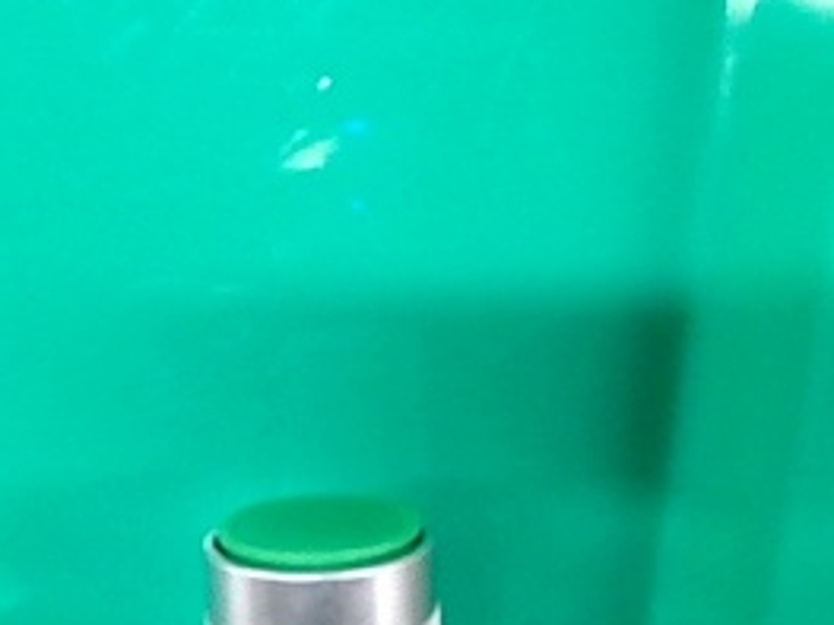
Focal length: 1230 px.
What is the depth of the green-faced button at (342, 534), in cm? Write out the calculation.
Real span ≈ 2.4 cm
Edge pixels: (217, 534), (423, 534)
Span in the image = 423 − 217 = 206 px
Depth = focal length × real span ÷ span in the image = 1230 × 2.4 ÷ 206 = 14.3 cm
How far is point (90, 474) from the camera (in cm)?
19.5
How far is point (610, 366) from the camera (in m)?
0.191
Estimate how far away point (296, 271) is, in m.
0.186
